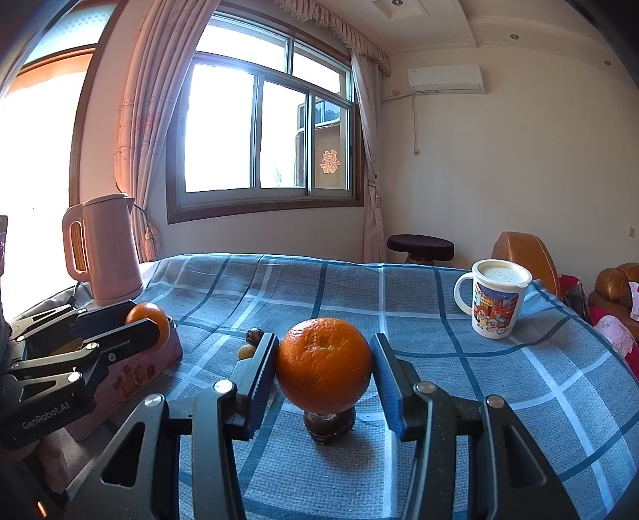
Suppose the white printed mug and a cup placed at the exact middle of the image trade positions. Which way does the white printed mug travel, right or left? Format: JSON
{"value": "left"}
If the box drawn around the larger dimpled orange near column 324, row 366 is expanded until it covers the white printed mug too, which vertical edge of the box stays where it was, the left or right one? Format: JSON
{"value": "left"}
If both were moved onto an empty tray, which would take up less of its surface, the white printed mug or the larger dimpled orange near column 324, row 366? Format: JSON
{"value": "the larger dimpled orange"}
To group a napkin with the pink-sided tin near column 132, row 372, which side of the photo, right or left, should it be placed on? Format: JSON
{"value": "left"}
